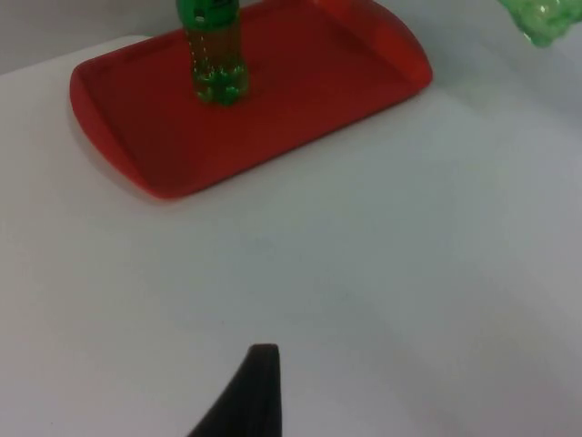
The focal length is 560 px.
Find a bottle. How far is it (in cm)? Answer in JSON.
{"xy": [211, 22], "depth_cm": 53.5}
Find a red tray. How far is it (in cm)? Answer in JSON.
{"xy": [330, 63], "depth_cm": 66.2}
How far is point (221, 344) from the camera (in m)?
0.430
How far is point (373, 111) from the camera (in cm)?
60.1
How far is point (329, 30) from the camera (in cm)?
70.7
